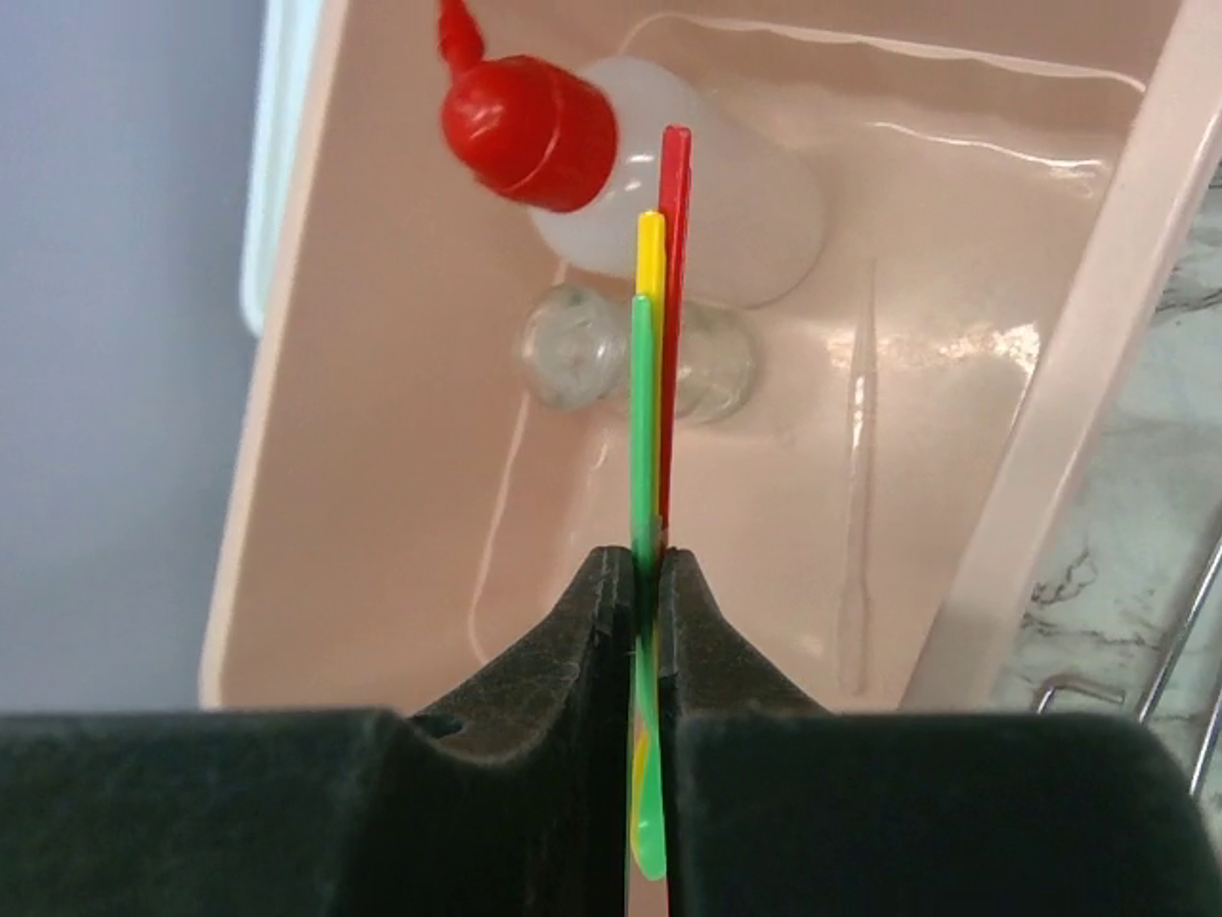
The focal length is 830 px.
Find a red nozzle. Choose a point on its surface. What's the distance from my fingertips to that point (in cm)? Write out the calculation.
Where the fingertips would meet: pixel (649, 569), depth ≈ 14.9 cm
Red nozzle: pixel (524, 119), depth ≈ 18.5 cm
Ahead = object depth - fingertip depth = 18.5 - 14.9 = 3.6 cm
Right of the fingertips ≈ -2.9 cm
Down from the fingertips ≈ -9.6 cm
Distance = sqrt(ahead^2 + right^2 + down^2) = sqrt(3.6^2 + (-2.9)^2 + (-9.6)^2) = 10.7 cm
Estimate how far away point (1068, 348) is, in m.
0.128
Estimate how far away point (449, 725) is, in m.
0.072
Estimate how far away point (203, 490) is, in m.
0.484
